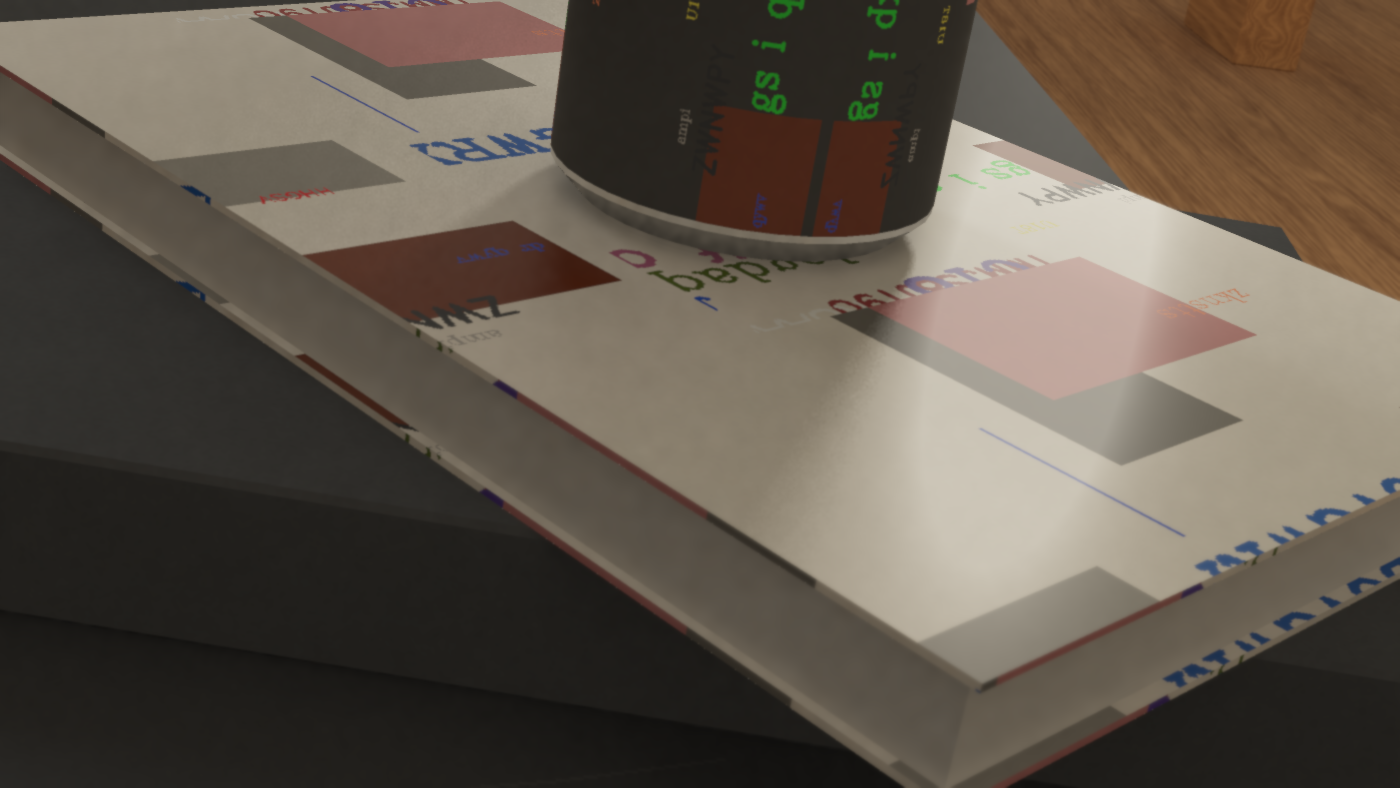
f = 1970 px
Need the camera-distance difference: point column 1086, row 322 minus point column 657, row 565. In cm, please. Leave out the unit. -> 5.3
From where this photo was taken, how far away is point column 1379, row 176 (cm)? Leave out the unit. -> 291.7
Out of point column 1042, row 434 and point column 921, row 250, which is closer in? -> point column 1042, row 434
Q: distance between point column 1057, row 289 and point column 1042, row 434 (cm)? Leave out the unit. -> 4.8
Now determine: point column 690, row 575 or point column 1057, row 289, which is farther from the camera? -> point column 1057, row 289
